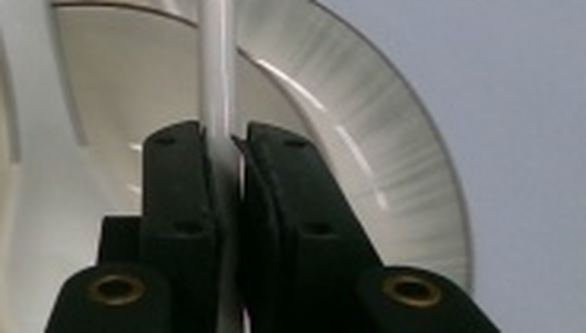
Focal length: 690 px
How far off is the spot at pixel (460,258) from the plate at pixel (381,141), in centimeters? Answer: 4.5 cm
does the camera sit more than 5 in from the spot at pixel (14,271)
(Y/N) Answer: Y
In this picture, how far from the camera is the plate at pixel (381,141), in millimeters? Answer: 240 mm
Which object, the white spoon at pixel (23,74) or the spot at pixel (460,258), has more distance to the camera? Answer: the spot at pixel (460,258)
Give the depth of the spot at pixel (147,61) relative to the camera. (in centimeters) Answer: 18.0 cm
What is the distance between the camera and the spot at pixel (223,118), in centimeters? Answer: 11.2 cm
